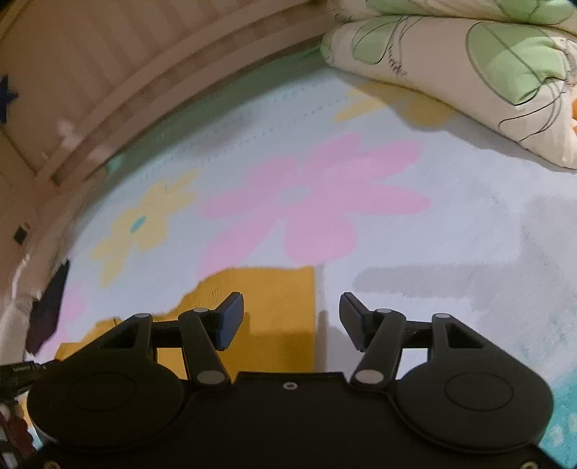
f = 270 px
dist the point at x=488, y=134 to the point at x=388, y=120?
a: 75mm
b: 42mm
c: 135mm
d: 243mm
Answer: c
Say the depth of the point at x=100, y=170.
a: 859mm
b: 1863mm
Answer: a
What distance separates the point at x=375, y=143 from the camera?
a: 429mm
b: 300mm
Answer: b
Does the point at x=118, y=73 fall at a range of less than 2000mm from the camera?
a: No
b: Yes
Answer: b
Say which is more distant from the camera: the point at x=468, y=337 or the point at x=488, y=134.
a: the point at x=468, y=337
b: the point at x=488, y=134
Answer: b
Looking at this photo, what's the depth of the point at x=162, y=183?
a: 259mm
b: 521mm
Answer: b
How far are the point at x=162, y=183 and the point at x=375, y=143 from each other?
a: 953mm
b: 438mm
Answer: b
